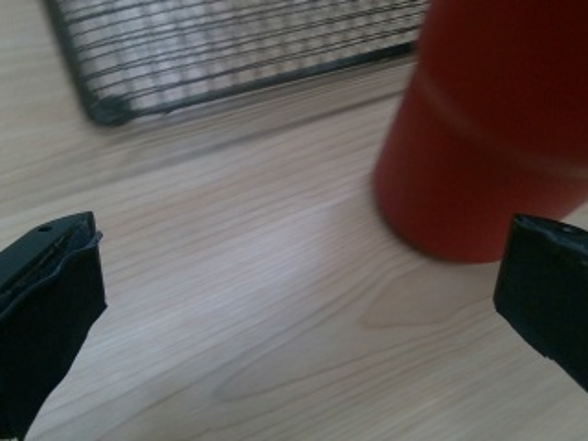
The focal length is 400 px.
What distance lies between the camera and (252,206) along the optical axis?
184mm

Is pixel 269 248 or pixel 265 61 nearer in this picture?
pixel 269 248

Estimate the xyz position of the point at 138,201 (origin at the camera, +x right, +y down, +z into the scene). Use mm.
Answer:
(-72, -9, 178)

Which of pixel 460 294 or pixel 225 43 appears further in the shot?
pixel 225 43

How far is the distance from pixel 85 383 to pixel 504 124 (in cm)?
15.9

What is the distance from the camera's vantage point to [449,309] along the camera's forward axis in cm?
16.6

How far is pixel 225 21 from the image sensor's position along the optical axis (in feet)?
0.860

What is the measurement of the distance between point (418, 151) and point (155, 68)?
6.21 inches

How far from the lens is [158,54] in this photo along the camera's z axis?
232 millimetres

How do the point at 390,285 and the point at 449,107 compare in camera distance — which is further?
the point at 390,285

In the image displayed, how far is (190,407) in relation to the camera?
0.133 meters

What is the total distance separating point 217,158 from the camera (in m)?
0.197

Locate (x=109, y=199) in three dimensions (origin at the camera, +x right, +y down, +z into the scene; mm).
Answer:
(-85, -10, 176)

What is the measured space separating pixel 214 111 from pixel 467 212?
0.136m

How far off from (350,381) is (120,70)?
200 mm

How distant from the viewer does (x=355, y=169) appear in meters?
0.204

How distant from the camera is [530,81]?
0.361 ft

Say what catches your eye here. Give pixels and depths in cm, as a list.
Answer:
- red cup (511, 118): 11.9 cm
